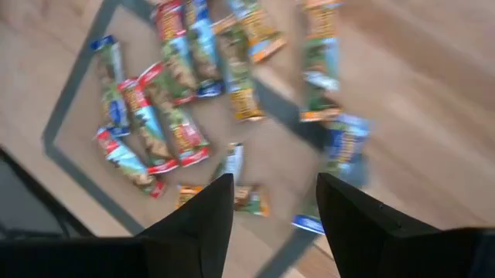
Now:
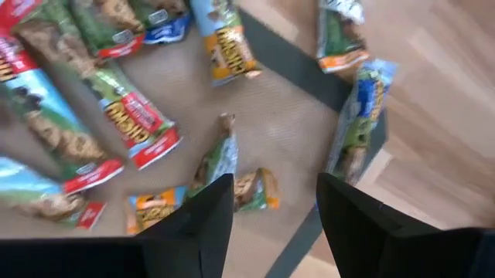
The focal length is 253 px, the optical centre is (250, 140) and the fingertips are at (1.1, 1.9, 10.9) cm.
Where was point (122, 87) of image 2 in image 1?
[183, 119]
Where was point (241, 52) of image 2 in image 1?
[249, 105]
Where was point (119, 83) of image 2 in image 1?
[182, 116]
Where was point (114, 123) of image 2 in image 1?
[175, 138]
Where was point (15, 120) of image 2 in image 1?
[135, 130]
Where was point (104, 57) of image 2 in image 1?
[177, 102]
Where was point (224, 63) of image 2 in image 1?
[238, 110]
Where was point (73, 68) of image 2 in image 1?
[163, 107]
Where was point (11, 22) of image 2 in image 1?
[144, 83]
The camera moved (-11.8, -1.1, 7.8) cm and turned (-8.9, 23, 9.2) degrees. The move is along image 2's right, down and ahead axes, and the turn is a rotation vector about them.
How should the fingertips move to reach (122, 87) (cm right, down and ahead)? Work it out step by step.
Match in image 1: (183, 119)
Lens distortion: small
With the camera's turn undone = (183, 119) rotated by (8.9, -23, -9.2) degrees = (43, 92)
Shift in x = 43 - 122 = -79 px
Pixels from centre = 43 - 250 = -207 px
Depth = (focal length · move right - pixels from centre · move ahead) / shift = (253 · (-11.8) - (-207) · 7.8) / (-79) = (-2985.4 - (-1614.6)) / (-79) = -1370.8 / (-79) = 17.4 cm
Right of the camera = (x - centre x) · depth / focal length = (122 - 250) · 17.4 / 253 = -8.8 cm
Down from the camera = (y - centre y) · depth / focal length = (87 - 140) · 17.4 / 253 = -3.6 cm
From the fingertips = (right, down, depth) - fingertips = (-8.8, -3.6, 17.4) - (1.1, 1.9, 10.9) = (-9.9, -5.5, 6.5) cm
Between the fingers? no
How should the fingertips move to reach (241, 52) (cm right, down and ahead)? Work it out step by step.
Match in image 1: (249, 105)
Lens distortion: small
With the camera's turn undone = (249, 105) rotated by (8.9, -23, -9.2) degrees = (129, 68)
Shift in x = 129 - 241 = -112 px
Pixels from centre = 129 - 250 = -121 px
Depth = (focal length · move right - pixels from centre · move ahead) / shift = (253 · (-11.8) - (-121) · 7.8) / (-112) = (-2985.4 - (-943.8)) / (-112) = -2041.6 / (-112) = 18.2 cm
Right of the camera = (x - centre x) · depth / focal length = (241 - 250) · 18.2 / 253 = -0.6 cm
Down from the camera = (y - centre y) · depth / focal length = (52 - 140) · 18.2 / 253 = -6.3 cm
From the fingertips = (right, down, depth) - fingertips = (-0.6, -6.3, 18.2) - (1.1, 1.9, 10.9) = (-1.7, -8.2, 7.3) cm
Between the fingers? no
